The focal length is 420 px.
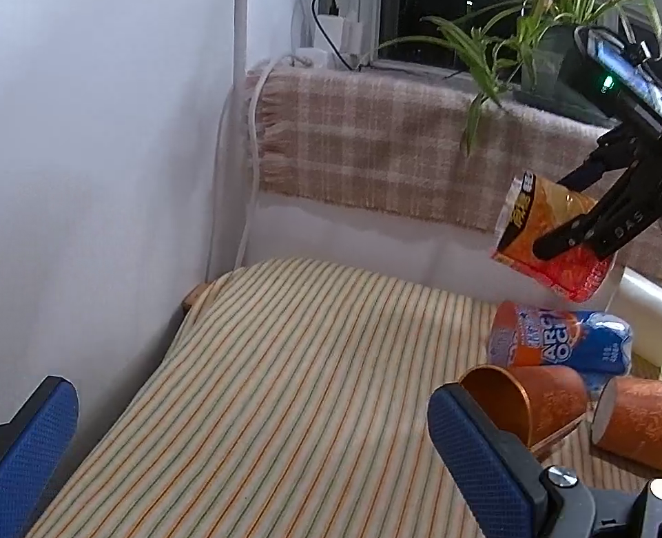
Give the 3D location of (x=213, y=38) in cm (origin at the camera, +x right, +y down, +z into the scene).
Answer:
(-10.2, -21.6, 34.4)

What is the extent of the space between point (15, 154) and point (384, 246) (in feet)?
1.200

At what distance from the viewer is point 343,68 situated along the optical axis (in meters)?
0.549

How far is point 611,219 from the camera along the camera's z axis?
211mm

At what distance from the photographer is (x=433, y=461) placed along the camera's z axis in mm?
244

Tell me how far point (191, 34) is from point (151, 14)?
0.060 m

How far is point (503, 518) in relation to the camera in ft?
0.236

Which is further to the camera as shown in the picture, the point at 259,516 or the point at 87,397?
the point at 87,397

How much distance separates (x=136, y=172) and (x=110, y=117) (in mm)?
53

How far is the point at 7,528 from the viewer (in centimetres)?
5.4

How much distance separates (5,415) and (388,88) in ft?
1.362

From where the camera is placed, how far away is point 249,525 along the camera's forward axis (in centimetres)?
19.1

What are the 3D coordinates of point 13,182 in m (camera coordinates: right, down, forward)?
(-0.166, -0.047, 0.176)

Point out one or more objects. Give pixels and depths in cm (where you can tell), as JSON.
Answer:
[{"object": "orange-blue cup", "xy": [556, 342], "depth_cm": 28.4}, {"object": "striped mat", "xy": [281, 447], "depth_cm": 24.1}, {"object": "plaid blanket", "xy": [371, 158], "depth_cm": 41.4}, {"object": "plant", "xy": [543, 21], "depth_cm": 31.9}, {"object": "white cylinder", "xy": [652, 313]}]

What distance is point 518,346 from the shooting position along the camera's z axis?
283mm

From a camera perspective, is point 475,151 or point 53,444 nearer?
point 53,444

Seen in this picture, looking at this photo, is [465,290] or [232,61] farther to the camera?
[465,290]

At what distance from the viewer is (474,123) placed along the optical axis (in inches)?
14.64
